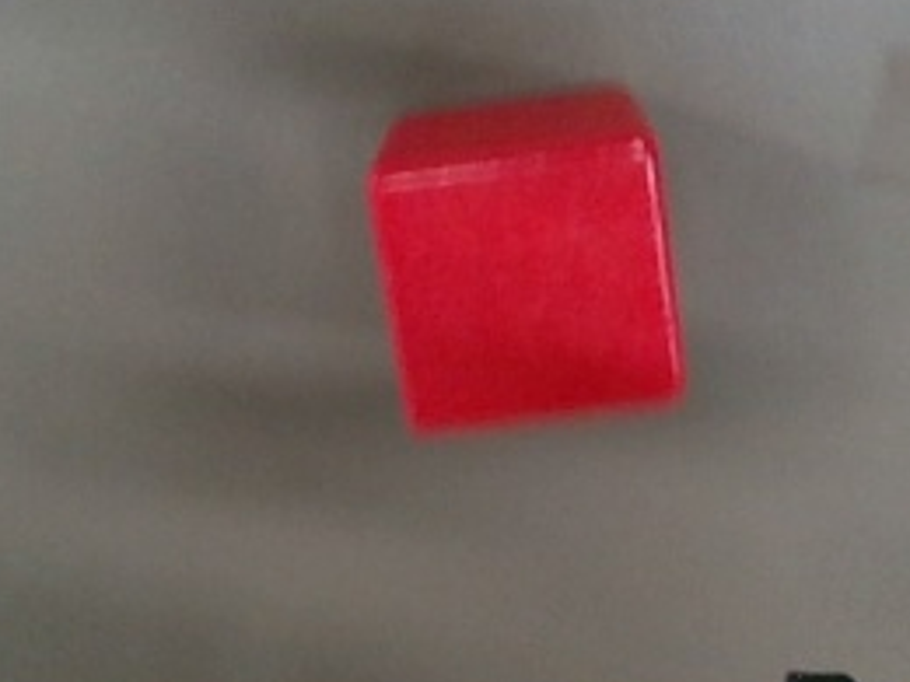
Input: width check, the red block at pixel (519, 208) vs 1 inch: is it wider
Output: Yes
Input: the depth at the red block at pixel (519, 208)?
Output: 8.9 inches
